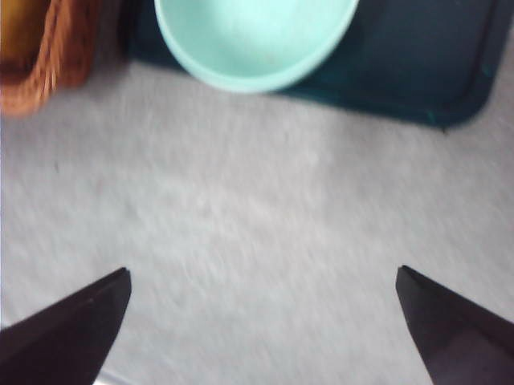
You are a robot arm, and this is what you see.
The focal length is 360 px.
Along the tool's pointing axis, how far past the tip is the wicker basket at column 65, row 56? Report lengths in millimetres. The wicker basket at column 65, row 56 is 151 mm ahead.
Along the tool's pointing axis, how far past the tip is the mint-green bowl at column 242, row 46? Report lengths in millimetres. The mint-green bowl at column 242, row 46 is 171 mm ahead.
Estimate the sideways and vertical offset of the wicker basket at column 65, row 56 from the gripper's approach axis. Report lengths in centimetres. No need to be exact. Move the gripper 13 cm left and 7 cm up.
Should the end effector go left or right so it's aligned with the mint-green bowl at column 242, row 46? Left for the mint-green bowl at column 242, row 46.
